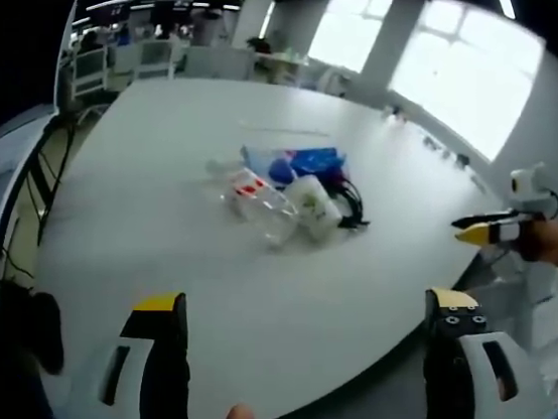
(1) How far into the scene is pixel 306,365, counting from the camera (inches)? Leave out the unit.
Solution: 7.5
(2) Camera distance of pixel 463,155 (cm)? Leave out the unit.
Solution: 115.5
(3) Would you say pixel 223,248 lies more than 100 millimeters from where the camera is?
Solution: Yes
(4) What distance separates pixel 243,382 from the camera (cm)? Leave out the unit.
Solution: 16.4
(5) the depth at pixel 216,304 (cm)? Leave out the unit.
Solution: 22.2
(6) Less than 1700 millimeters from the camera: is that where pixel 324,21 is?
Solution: No
